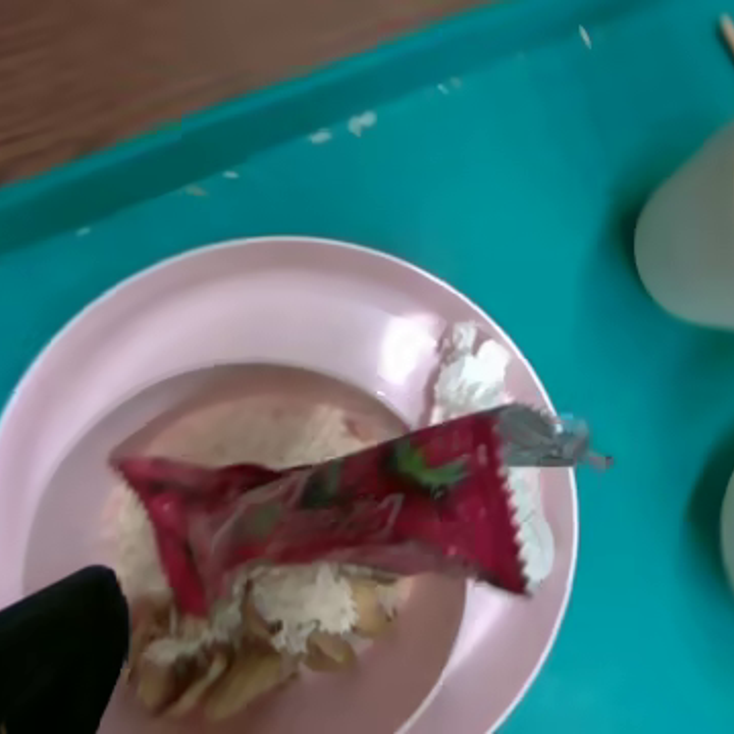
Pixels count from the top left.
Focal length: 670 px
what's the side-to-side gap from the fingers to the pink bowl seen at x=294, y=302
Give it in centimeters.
About 4.9 cm left, I think.

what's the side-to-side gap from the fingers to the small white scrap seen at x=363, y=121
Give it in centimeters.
About 2.8 cm left, I think.

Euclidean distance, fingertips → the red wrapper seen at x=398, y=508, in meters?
Roughly 0.029 m.

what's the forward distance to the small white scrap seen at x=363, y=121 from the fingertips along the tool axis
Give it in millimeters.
The small white scrap seen at x=363, y=121 is 176 mm ahead.

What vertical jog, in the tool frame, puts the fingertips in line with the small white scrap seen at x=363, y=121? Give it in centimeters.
In the gripper's own frame, the vertical correction needed to align with the small white scrap seen at x=363, y=121 is 4.8 cm up.

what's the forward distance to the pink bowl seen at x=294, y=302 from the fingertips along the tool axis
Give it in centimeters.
13.4 cm or so.

